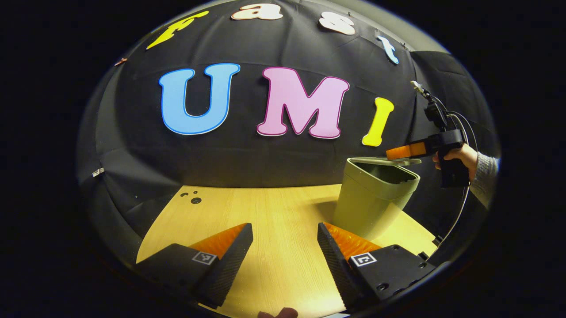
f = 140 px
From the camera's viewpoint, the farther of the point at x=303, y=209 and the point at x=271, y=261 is the point at x=303, y=209.
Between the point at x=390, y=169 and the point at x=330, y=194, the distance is 13.7 inches.
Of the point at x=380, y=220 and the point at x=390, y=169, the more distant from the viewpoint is the point at x=390, y=169.
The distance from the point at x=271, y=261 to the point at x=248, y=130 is 19.9 inches.
